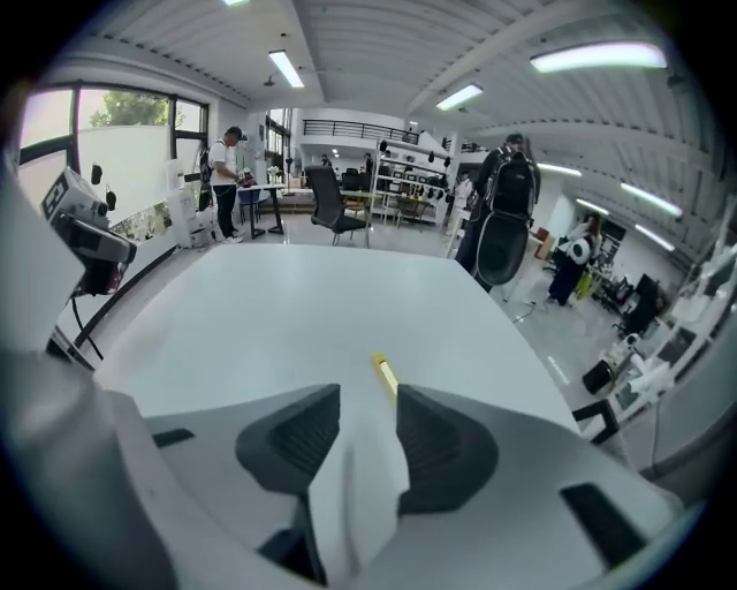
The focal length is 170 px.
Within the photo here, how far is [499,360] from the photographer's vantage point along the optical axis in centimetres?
18.1

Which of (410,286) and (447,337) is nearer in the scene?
(447,337)

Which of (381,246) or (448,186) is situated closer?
(381,246)

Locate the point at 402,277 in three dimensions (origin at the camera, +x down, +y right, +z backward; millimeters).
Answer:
(-37, 59, -308)

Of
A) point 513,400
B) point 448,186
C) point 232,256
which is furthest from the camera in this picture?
point 448,186

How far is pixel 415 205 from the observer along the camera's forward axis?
139.98 inches

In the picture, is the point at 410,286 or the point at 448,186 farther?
the point at 448,186

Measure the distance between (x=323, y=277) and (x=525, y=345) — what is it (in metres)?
0.333

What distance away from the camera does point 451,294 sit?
28.6 centimetres

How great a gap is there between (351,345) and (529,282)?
3.446 meters

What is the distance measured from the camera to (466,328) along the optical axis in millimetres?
221

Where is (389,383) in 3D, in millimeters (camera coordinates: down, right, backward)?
(79, 19, -152)

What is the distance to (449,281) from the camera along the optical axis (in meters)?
0.320

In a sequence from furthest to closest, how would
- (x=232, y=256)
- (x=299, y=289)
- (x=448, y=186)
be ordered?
(x=448, y=186), (x=232, y=256), (x=299, y=289)

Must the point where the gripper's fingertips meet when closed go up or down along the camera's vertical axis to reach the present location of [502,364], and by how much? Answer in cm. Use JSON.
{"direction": "down", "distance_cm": 2.8}

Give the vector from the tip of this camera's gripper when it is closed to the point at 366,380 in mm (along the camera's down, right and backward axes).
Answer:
(23, 5, -45)

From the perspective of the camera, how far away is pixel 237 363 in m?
0.143

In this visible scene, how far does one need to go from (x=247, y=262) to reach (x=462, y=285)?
418mm

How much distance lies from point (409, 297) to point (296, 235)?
9.342 feet

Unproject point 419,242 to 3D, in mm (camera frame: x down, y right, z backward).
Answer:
(-1003, 912, -3018)

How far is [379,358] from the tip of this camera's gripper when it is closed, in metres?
0.064

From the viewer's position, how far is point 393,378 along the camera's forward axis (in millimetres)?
152

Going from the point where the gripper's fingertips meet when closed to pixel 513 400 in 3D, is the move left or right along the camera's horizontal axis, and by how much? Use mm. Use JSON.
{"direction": "right", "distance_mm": 159}

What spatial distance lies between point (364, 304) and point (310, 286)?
0.291ft

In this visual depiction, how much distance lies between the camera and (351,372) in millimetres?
157

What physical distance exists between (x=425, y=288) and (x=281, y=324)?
22.5 cm

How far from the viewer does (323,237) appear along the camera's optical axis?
2635mm
